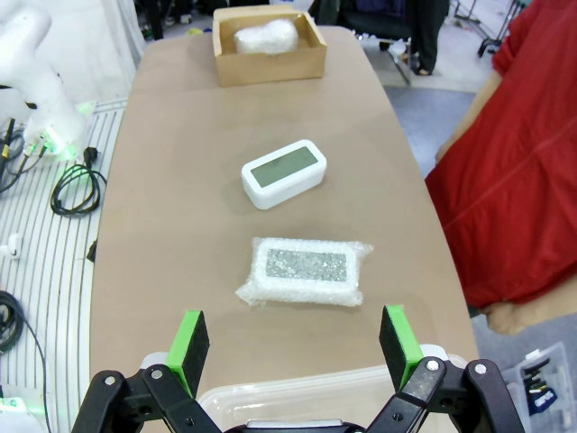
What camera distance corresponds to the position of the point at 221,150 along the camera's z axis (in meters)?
0.600

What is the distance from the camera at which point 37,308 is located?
55.6cm

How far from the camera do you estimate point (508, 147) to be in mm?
460

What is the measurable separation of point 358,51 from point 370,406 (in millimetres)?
819

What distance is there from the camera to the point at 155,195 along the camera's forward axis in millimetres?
548

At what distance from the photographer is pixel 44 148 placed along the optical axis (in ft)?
2.302

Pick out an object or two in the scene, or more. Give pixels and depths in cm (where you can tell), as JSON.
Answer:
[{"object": "bare white clock", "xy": [282, 172], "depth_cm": 52.3}, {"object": "red jacket", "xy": [514, 171], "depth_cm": 45.2}, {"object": "cardboard box", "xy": [270, 65], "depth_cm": 65.9}, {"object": "clear plastic tub", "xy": [297, 390]}]

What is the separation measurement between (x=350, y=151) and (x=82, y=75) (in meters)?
1.804

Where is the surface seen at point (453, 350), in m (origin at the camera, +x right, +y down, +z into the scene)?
(0.253, 0.194, 0.435)

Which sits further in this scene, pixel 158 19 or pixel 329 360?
pixel 158 19

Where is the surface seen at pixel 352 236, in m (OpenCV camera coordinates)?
(0.101, 0.021, 0.523)

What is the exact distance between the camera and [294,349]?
435mm

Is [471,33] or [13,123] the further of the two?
[471,33]

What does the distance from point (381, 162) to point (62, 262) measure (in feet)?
2.337

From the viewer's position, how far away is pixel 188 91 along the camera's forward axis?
26.89 inches

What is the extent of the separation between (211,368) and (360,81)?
0.677 meters

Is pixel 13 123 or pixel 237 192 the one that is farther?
pixel 13 123

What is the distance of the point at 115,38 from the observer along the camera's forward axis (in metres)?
1.503
